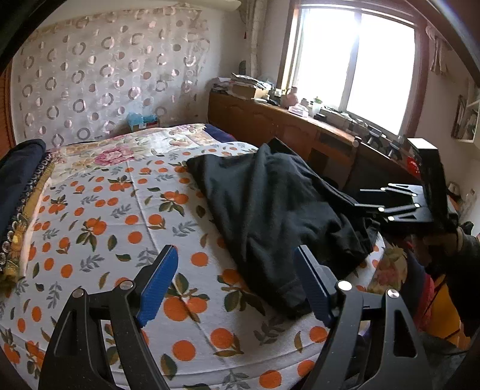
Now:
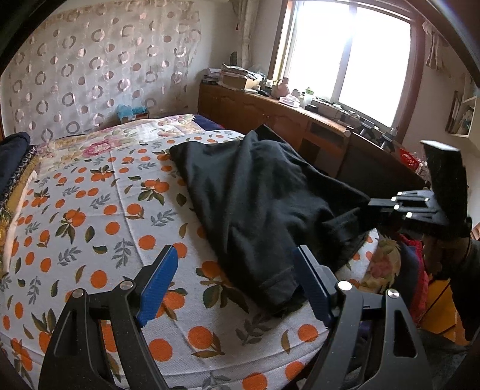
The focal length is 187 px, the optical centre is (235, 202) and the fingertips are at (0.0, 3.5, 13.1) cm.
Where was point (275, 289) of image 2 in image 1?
[290, 293]
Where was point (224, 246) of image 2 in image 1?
[243, 255]
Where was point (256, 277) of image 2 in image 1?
[273, 283]
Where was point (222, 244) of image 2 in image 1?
[241, 253]
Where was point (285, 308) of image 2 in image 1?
[298, 311]
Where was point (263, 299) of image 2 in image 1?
[279, 303]
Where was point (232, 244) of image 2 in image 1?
[250, 253]
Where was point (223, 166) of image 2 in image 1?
[239, 180]
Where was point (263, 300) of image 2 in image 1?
[279, 304]
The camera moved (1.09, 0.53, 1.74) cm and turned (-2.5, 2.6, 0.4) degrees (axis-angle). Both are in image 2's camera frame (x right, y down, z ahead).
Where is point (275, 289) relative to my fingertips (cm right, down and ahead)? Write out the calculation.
Same point in image 1: (290, 293)
Lens distortion: too large to triangulate
Depth by eye ≈ 14.6 cm
Right of the camera ≈ 3.4 cm
Down from the camera ≈ 7.4 cm
From the fingertips = (right, down, depth) - fingertips = (3.4, 7.4, 14.6) - (0.0, 3.5, 13.1) = (3.4, 3.9, 1.5) cm
Between the fingers? no
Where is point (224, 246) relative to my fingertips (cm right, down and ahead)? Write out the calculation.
Same point in image 1: (243, 255)
Lens distortion: small
Without the rotation = (243, 255) rotated by (2.5, -2.6, -0.4) degrees = (235, 246)
Shift in x = 235 - 224 = 11 px
Pixels from centre = 235 - 235 = 0 px
Depth = (focal length · move right - pixels from centre · move ahead) / shift = (187 · 1.09 - 0 · 1.74) / 11 = (203.83 - 0) / 11 = 203.83 / 11 = 18.5 cm
Right of the camera = (x - centre x) · depth / focal length = (224 - 235) · 18.5 / 187 = -1.1 cm
Down from the camera = (y - centre y) · depth / focal length = (246 - 202) · 18.5 / 187 = 4.4 cm
From the fingertips = (right, down, depth) - fingertips = (-1.1, 4.4, 18.5) - (0.0, 3.5, 13.1) = (-1.1, 0.9, 5.4) cm
Between the fingers? no
